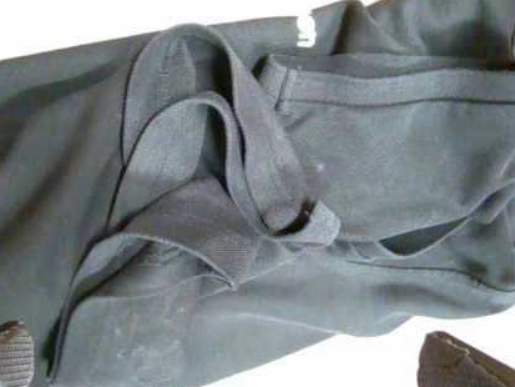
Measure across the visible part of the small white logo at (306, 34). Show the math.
Real size ≈ 1.8 cm
Edges: (306, 13), (306, 46)
Size in the image = 46 - 13 = 33 px
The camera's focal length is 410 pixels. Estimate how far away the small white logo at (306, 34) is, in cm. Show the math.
Depth = focal length * real size / size in the image = 410 * 1.8 / 33 = 22.4 cm
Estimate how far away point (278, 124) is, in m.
0.193
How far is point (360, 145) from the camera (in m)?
0.199
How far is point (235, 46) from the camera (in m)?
0.201
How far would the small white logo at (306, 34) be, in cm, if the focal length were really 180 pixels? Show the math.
Depth = focal length * real size / size in the image = 180 * 1.8 / 33 = 9.8 cm
